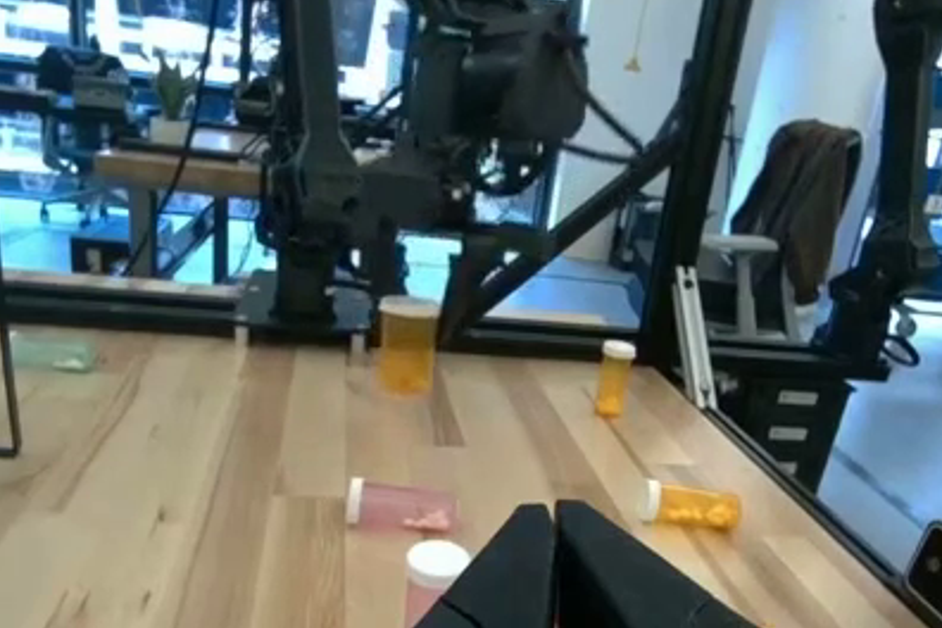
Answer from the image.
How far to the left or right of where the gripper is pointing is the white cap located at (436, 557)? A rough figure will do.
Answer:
left 3 centimetres
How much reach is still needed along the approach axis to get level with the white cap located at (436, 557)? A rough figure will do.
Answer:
18 centimetres
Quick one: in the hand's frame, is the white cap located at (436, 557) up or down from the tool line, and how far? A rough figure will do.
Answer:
down 12 centimetres
